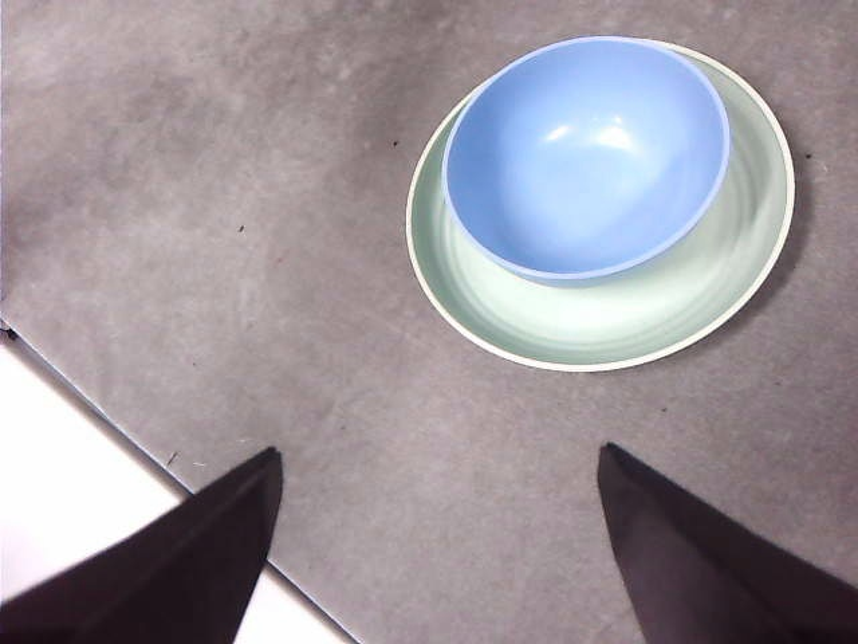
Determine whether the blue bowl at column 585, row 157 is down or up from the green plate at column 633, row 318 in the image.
Up

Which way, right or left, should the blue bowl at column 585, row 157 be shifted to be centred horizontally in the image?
Left

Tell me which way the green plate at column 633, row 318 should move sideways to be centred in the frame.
Left

